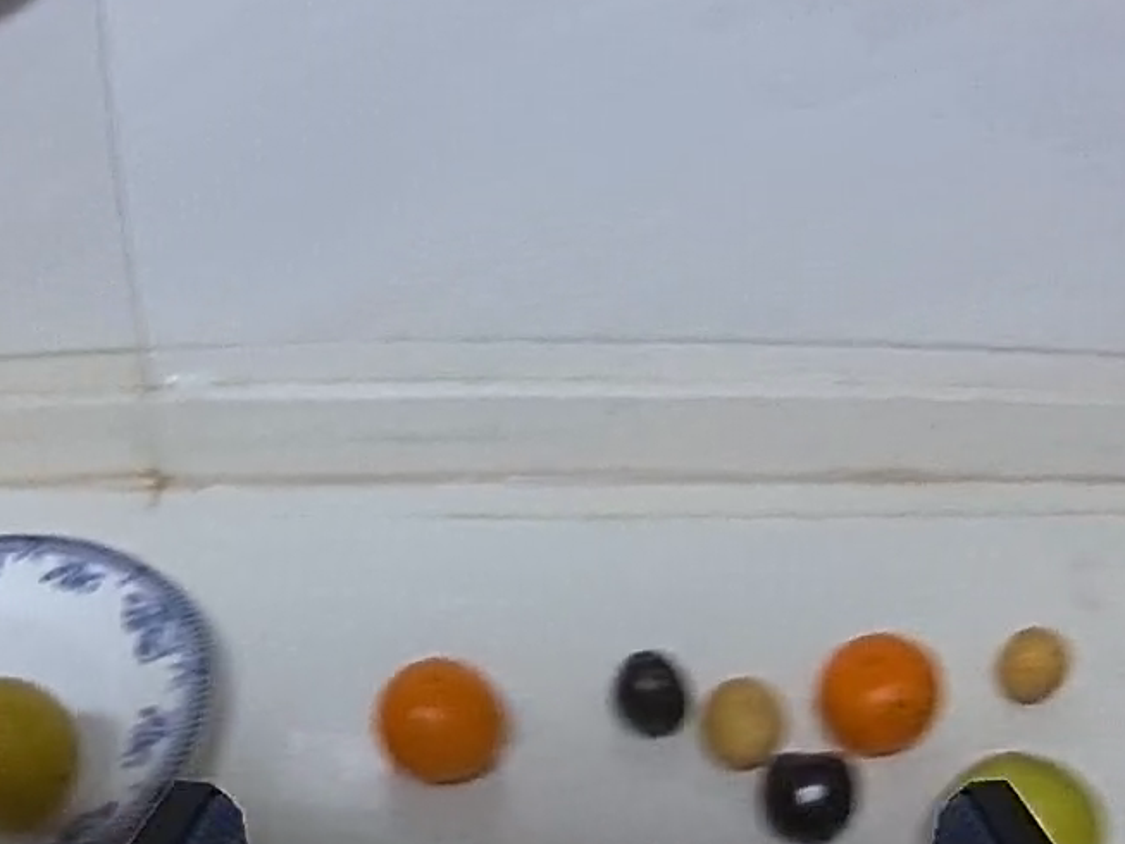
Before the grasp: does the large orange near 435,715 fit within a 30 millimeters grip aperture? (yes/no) no
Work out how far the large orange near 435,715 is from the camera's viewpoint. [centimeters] approximately 31.6 centimeters
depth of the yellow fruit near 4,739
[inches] approximately 11.0 inches
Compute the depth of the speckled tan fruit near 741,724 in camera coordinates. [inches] approximately 12.9 inches
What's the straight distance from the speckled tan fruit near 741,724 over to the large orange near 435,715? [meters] approximately 0.096 meters
